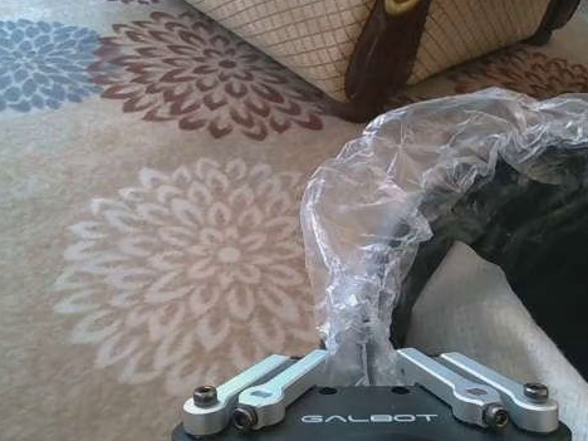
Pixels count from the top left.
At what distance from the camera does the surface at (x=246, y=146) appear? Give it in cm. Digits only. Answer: 89.1
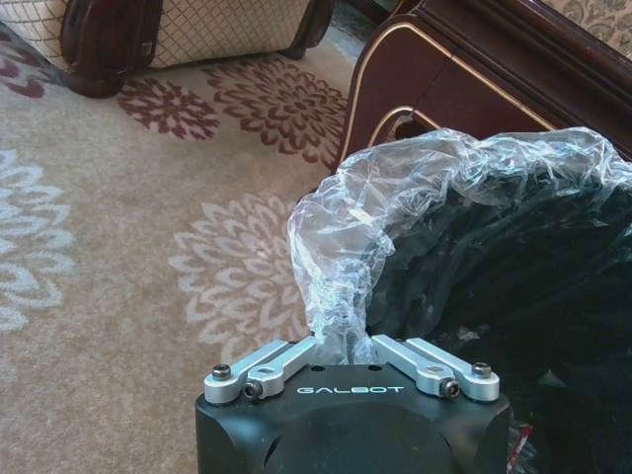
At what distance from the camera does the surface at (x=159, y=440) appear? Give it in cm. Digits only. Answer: 43.5
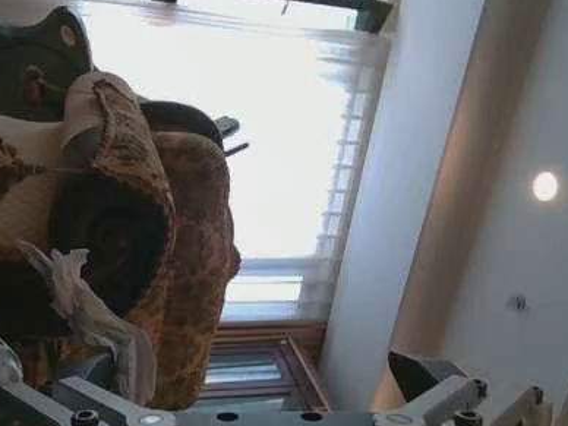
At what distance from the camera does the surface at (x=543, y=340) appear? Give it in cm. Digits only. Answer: 255.5
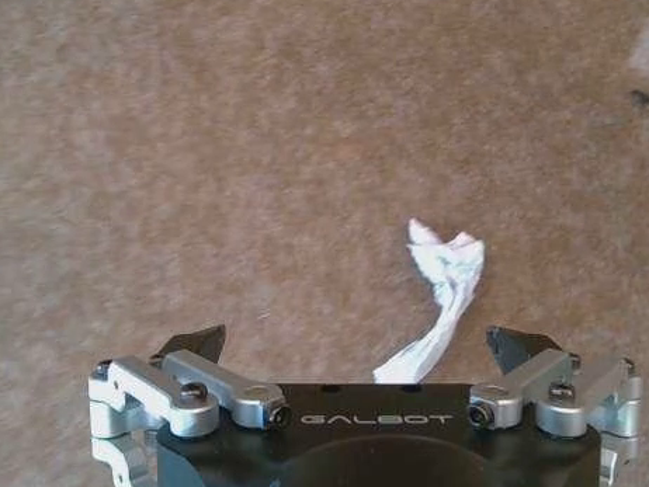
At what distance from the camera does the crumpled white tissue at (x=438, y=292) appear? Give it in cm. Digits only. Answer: 27.5
